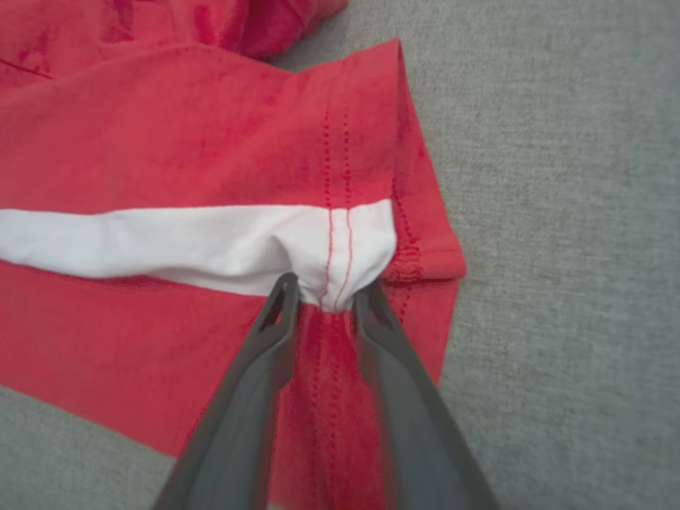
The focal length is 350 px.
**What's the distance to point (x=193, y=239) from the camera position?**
approximately 9.7 centimeters

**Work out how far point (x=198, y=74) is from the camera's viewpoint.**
approximately 10.8 centimeters

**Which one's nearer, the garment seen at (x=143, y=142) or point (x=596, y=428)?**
point (x=596, y=428)

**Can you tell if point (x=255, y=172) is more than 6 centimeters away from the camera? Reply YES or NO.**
YES

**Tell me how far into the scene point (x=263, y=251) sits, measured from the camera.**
approximately 9.6 centimeters

